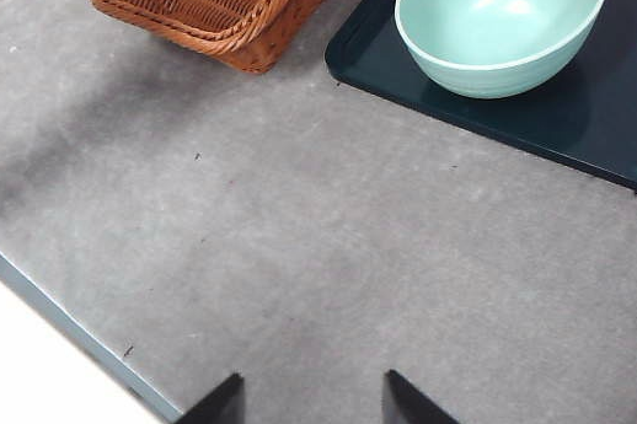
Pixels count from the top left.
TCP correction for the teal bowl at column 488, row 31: right: 12 cm / up: 8 cm
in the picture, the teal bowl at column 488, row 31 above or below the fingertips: above
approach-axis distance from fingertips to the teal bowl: 31 cm
